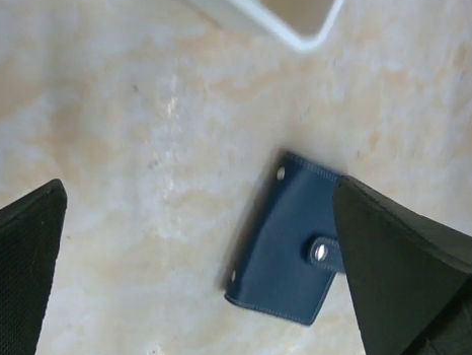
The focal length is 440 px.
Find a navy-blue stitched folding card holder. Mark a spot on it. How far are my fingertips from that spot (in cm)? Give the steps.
Where the fingertips would meet: pixel (202, 188), depth ≈ 14.9 cm
Navy-blue stitched folding card holder: pixel (289, 263), depth ≈ 28.7 cm
Ahead = object depth − fingertip depth = 28.7 − 14.9 = 13.8 cm
Right of the fingertips ≈ 5.7 cm
Down from the fingertips ≈ 6.7 cm
Total distance = √(ahead² + right² + down²) = √(13.8² + 5.7² + 6.7²) = 16.4 cm
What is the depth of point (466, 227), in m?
0.405
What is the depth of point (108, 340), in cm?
25.9
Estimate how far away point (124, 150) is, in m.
0.243
